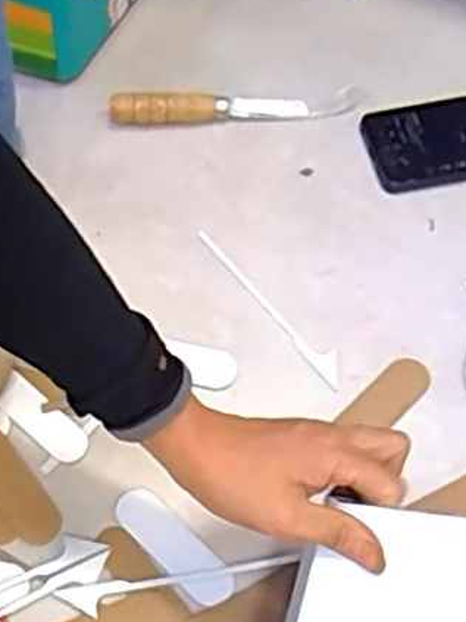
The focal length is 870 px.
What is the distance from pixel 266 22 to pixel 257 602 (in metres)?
0.50

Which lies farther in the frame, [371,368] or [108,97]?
[108,97]

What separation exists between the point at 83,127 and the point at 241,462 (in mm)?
387

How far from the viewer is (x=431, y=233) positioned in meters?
0.69

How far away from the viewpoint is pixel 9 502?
56.0 cm

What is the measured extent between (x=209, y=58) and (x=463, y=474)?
405mm

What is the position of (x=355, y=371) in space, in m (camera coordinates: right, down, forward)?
(0.085, 0.043, 0.622)

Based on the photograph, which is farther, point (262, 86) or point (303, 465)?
point (262, 86)

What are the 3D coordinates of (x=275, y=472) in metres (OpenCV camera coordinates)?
(0.020, 0.078, 0.419)

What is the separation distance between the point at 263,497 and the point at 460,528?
0.10 meters

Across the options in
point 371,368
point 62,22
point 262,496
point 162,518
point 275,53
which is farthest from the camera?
point 275,53

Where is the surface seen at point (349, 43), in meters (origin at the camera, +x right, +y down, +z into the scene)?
(0.099, -0.231, 0.781)

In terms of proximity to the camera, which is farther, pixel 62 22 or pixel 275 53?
pixel 275 53

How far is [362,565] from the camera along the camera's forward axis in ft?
1.40

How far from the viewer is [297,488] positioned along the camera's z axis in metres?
0.42

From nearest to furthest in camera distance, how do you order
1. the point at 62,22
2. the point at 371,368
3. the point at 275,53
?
the point at 371,368, the point at 62,22, the point at 275,53

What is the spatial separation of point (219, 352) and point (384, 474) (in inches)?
8.22

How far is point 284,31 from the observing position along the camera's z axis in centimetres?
78.2

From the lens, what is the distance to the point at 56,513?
0.56 meters

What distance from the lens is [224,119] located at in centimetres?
72.4

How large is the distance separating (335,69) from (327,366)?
0.28 meters

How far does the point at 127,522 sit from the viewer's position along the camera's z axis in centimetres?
55.8

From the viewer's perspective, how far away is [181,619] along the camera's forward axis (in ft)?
1.75
